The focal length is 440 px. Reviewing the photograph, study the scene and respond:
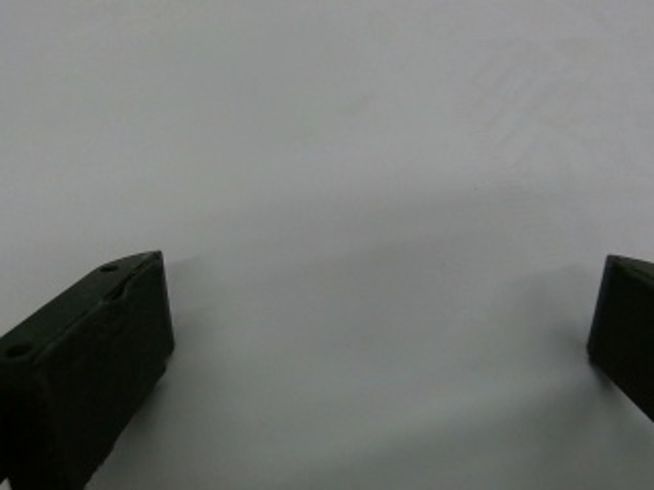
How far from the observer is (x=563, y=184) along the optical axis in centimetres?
14.0

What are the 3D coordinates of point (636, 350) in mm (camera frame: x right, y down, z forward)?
(58, 20, 82)

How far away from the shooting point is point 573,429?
4.47 inches

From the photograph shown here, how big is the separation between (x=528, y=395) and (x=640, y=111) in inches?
4.28

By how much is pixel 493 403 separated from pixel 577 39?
5.43 inches

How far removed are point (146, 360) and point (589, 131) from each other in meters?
0.15

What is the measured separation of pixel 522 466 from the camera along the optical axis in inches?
4.38

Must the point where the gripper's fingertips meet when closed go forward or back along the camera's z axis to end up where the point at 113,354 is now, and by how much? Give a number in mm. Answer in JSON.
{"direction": "back", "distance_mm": 38}

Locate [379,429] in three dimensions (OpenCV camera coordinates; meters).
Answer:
(0.014, 0.048, 0.114)

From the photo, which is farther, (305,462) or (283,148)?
(283,148)

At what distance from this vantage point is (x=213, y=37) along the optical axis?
15.6cm

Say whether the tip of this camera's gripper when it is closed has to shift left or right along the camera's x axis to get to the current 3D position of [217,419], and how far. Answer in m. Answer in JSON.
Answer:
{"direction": "left", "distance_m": 0.041}

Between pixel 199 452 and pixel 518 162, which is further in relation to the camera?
pixel 518 162

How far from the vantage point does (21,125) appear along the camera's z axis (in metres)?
0.14

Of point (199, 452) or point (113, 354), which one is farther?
point (199, 452)

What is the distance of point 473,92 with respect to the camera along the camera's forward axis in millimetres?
152

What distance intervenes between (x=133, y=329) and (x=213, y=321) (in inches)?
1.73

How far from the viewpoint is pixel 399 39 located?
6.29 inches

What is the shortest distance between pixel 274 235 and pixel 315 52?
0.232 ft

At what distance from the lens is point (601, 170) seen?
0.14 m

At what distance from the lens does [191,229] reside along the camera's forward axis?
5.20 inches

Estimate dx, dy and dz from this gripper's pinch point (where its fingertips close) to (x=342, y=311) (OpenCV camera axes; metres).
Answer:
(-0.008, 0.012, 0.012)

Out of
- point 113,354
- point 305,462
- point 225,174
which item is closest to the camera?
point 113,354

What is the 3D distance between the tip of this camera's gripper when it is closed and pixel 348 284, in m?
0.02

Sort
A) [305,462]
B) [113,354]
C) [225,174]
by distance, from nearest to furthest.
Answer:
1. [113,354]
2. [305,462]
3. [225,174]

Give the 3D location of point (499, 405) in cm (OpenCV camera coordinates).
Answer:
(4.6, 4.3, 11.6)

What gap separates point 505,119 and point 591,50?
0.05 meters
